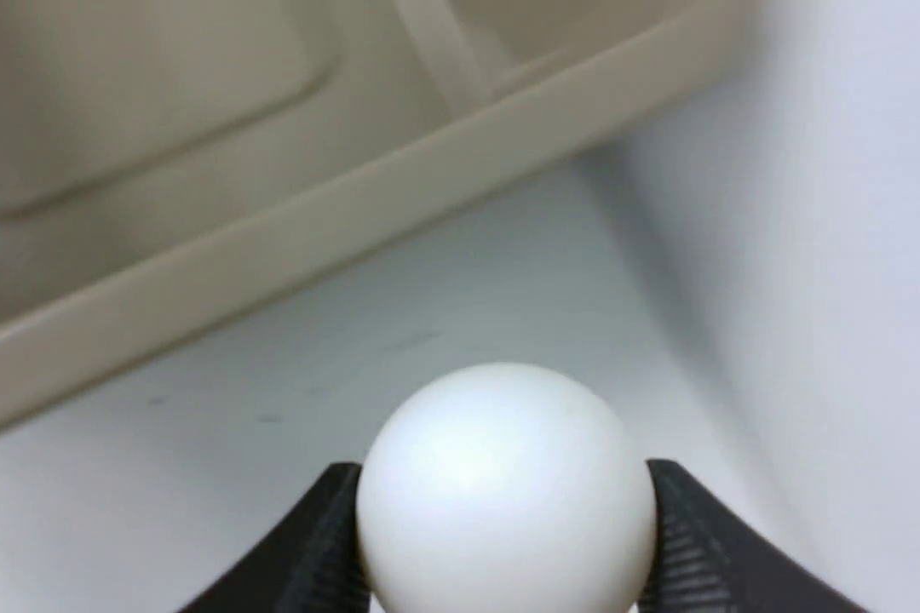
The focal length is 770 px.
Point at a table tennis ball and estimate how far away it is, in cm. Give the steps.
Position in the image: (506, 499)
Edge pixels: (359, 488), (652, 488)
Size in pixels = 652 - 359 = 293 px
Physical size ≈ 3.9 cm
Depth = focal length * physical size / size in pixels = 770 * 3.9 / 293 = 10.2 cm
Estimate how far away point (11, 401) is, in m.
0.111
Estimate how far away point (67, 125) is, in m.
0.198
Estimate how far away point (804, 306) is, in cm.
20.5
